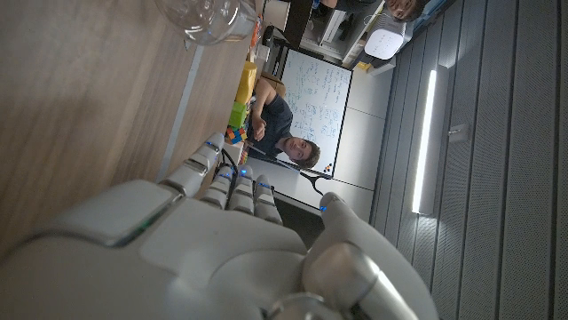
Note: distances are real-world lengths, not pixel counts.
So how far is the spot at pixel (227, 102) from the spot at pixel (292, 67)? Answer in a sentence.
The real-world distance between the spot at pixel (227, 102) and the spot at pixel (292, 67) is approximately 6.0 feet.
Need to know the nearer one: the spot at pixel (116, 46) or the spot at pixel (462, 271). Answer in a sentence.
Of the spot at pixel (116, 46) and the spot at pixel (462, 271), nearest the camera position is the spot at pixel (116, 46).
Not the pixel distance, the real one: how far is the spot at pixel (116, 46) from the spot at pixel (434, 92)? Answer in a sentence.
The real-world distance between the spot at pixel (116, 46) and the spot at pixel (434, 92) is approximately 7.1 feet.
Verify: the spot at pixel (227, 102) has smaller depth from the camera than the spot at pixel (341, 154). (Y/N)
Y.
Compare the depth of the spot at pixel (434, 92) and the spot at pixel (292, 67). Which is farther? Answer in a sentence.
Measured from the camera, the farther of the spot at pixel (434, 92) and the spot at pixel (292, 67) is the spot at pixel (292, 67).
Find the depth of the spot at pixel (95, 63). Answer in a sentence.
From where the picture was taken, the spot at pixel (95, 63) is about 0.4 feet away.
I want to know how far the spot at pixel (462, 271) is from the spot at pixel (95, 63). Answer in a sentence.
The distance of the spot at pixel (462, 271) from the spot at pixel (95, 63) is about 6.0 feet.
